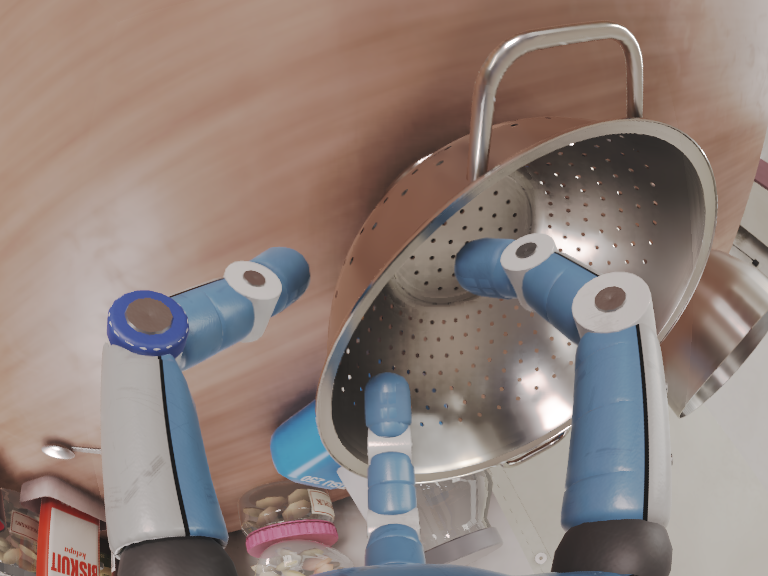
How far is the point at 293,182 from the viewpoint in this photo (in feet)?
0.698

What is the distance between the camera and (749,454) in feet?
3.296

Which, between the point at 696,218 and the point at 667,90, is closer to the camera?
the point at 696,218

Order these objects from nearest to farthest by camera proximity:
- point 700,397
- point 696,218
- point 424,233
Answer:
point 424,233
point 696,218
point 700,397

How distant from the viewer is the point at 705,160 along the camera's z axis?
0.414ft

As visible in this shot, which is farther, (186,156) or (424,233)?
(186,156)

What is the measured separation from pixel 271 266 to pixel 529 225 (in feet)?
0.689

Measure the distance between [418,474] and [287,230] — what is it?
0.170m

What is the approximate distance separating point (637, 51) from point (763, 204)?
2523 millimetres

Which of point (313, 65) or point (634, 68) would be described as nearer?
point (634, 68)

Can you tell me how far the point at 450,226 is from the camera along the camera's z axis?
0.243 metres

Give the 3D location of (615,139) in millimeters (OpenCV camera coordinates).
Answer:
(114, -73, 162)

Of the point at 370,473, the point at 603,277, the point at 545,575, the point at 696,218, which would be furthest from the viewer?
the point at 696,218

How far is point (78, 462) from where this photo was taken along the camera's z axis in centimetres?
30.6

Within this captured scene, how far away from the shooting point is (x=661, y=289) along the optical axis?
219 millimetres

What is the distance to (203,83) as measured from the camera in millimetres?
162

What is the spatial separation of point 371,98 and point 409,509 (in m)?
0.194

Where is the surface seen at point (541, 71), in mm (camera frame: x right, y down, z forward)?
(100, -138, 211)

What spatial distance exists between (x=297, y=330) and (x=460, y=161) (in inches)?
7.73

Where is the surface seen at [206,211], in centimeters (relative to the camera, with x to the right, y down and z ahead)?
(-10.1, -4.3, 20.5)

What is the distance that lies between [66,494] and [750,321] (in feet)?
2.482

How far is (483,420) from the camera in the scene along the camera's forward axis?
10.71 inches

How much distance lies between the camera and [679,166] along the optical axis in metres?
0.142
